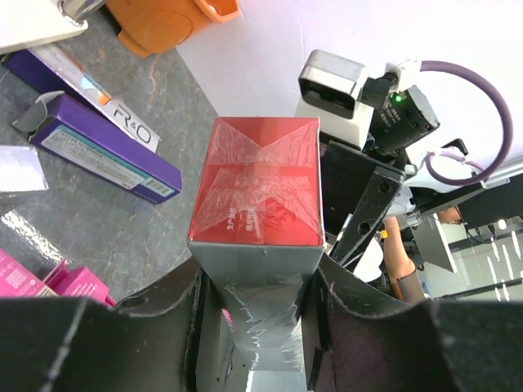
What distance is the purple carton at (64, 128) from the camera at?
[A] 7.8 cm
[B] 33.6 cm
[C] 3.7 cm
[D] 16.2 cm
[B]
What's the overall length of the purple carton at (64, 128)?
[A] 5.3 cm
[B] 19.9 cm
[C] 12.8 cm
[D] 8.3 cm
[B]
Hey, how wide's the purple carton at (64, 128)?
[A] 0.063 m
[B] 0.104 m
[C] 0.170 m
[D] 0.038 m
[A]
